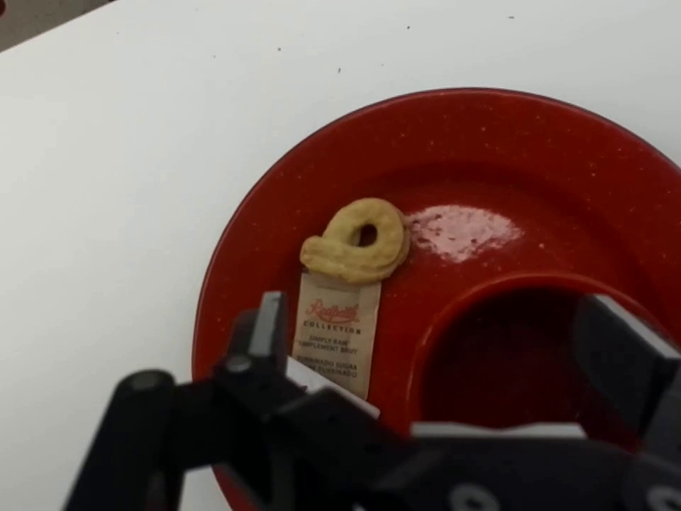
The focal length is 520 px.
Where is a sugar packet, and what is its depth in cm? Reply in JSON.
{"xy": [337, 326], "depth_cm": 26.7}
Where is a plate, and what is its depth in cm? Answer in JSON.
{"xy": [479, 135], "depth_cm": 24.9}
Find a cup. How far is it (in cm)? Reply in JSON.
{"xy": [506, 341], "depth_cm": 25.6}
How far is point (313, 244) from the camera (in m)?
0.26
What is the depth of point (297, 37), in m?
0.29
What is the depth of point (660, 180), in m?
0.23
